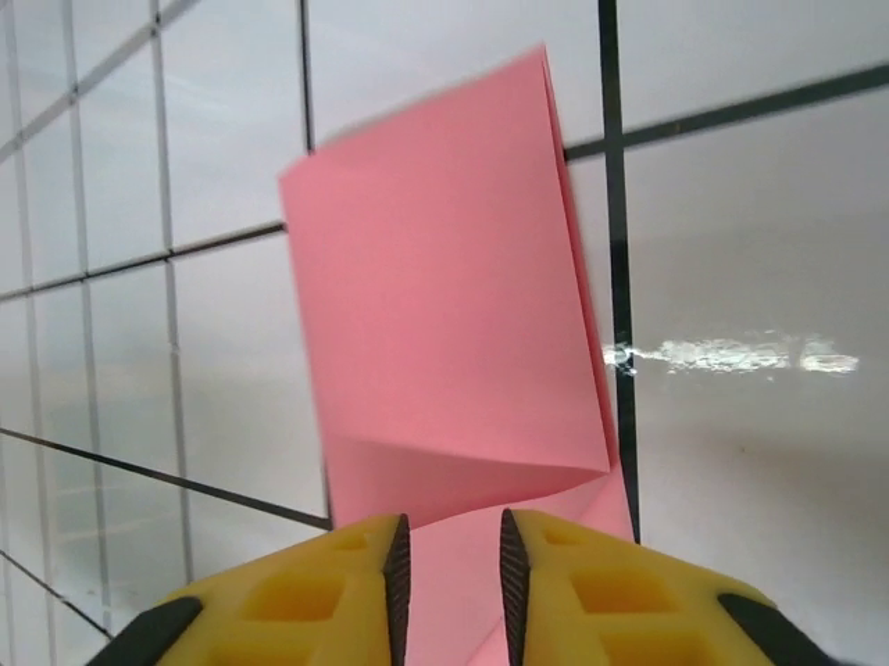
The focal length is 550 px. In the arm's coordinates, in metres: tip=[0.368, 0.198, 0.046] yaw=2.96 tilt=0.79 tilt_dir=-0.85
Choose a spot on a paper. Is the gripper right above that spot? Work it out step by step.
Paper: pixel (452, 340)
Spot straight below the gripper: (568, 485)
Offset right in the image ≈ -0.033 m
Offset up in the image ≈ 0.034 m
Image right, in the arm's axes = (cos(yaw), sin(yaw)) = (cos(2.96), sin(2.96)) = (-0.984, 0.181)
Image up, in the arm's axes = (-sin(yaw), cos(yaw)) = (-0.181, -0.984)
Move = offset right * image right + offset up * image up = -0.033 * (-0.984, 0.181) + 0.034 * (-0.181, -0.984) = (0.026, -0.039) m
Target = tip + move = (0.368, 0.198) + (0.026, -0.039) = (0.394, 0.159) m
Distance to move = sqrt(0.026^2 + (-0.039)^2) = 0.047 m
Lined up (within 0.02 m)? 0.047 >= 0.02, so no
